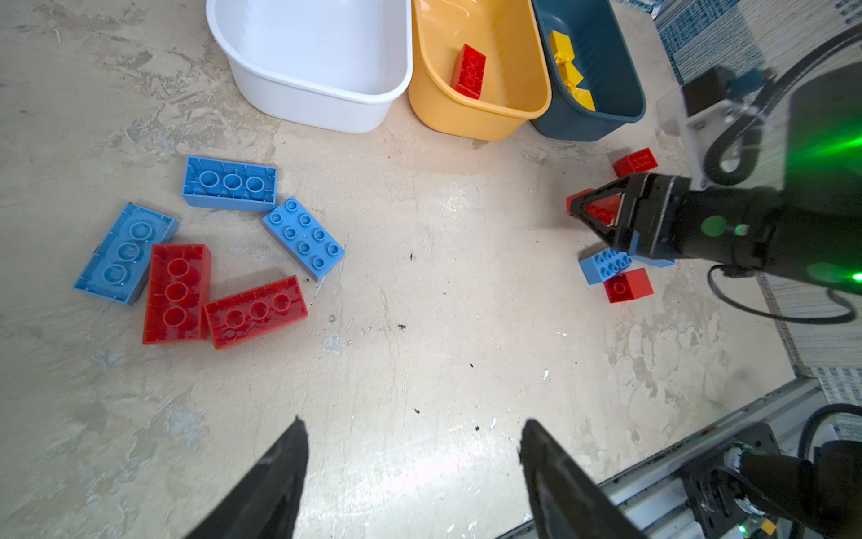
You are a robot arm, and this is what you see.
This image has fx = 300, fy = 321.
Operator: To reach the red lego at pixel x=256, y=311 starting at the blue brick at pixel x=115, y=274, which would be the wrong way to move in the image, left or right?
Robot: left
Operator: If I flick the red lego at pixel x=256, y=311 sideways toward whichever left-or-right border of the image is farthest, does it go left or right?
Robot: right
